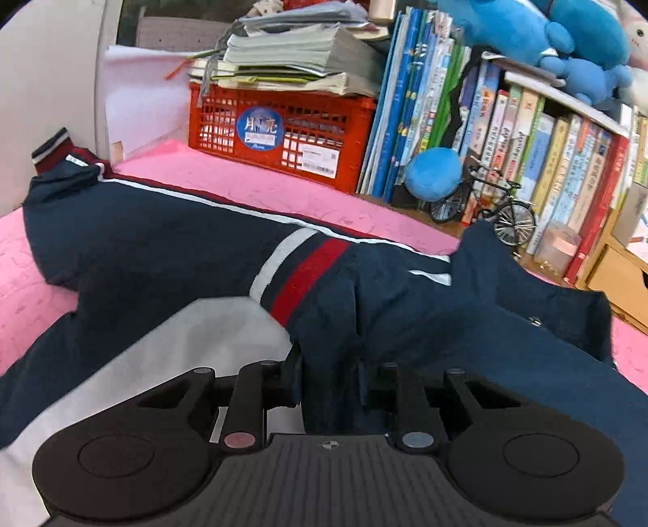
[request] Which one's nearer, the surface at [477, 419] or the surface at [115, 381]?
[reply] the surface at [477, 419]
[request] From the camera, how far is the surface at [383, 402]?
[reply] around 8.7 cm
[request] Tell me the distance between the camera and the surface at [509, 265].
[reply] around 24.0 cm
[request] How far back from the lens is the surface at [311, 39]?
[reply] around 28.3 cm
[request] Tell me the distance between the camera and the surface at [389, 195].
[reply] around 40.9 cm
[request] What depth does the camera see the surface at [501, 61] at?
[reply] around 27.3 cm
